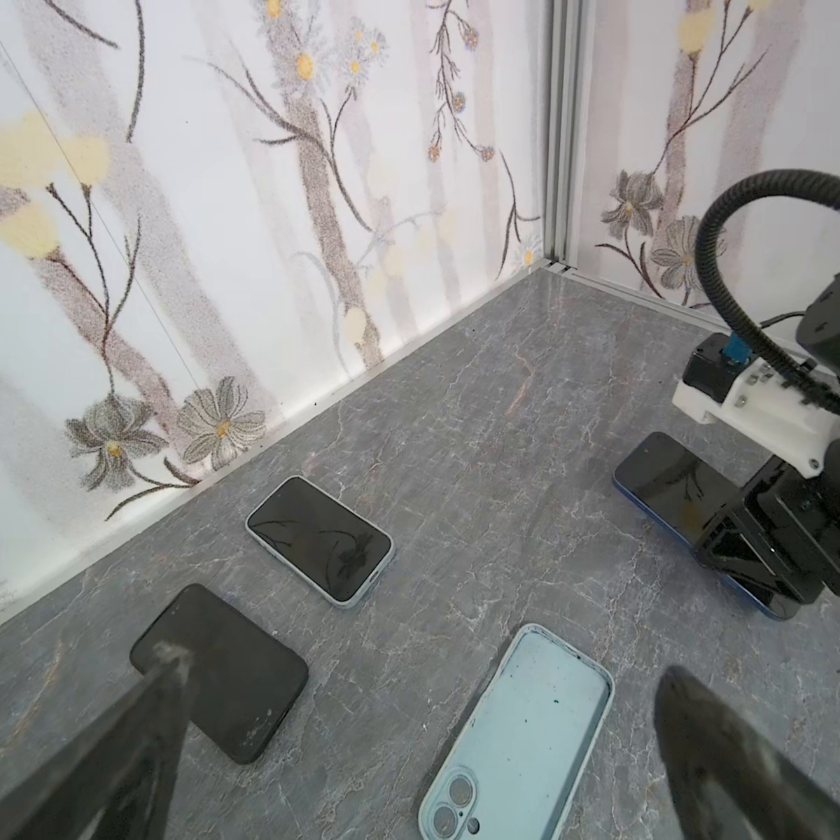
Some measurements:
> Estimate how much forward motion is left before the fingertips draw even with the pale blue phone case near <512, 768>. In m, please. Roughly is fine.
Roughly 0.12 m.
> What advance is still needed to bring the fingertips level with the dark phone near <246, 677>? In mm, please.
Around 182 mm forward.
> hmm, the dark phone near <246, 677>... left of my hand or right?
Going by the photo, left.
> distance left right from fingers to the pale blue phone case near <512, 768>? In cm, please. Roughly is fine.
Just about 6 cm to the right.
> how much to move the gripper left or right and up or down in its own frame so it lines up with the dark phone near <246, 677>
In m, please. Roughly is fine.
You'd move 0.13 m to the left and 0.25 m down.
